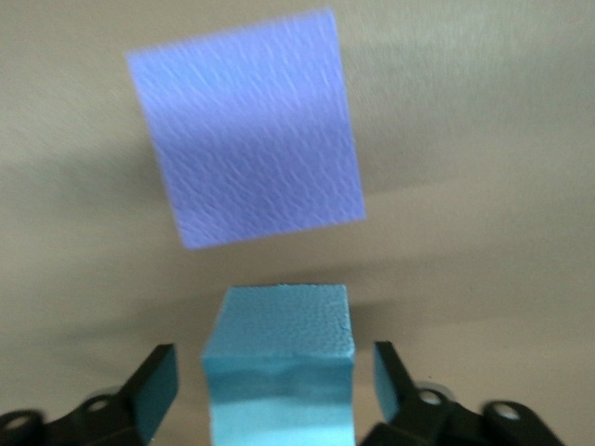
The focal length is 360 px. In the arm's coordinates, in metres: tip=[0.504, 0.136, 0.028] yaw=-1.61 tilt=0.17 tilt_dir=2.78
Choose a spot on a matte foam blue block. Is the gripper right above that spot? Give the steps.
Matte foam blue block: pixel (244, 106)
Where the gripper would land: (276, 355)
Gap right in the picture ≈ -0.015 m
Gap up in the picture ≈ 0.108 m
Picture right, in the arm's axes = (cos(yaw), sin(yaw)) = (cos(-1.61), sin(-1.61)) = (-0.039, -0.999)
Picture up, in the arm's axes = (-sin(yaw), cos(yaw)) = (0.999, -0.039)
Move = gap right × picture right + gap up × picture up = -0.015 × (-0.039, -0.999) + 0.108 × (0.999, -0.039) = (0.108, 0.011) m
Goal = tip + move = (0.504, 0.136) + (0.108, 0.011) = (0.612, 0.147) m
Distance to move = √(0.108² + 0.011²) = 0.109 m
Lined up (within 0.02 m)? 0.109 ≥ 0.02, so no
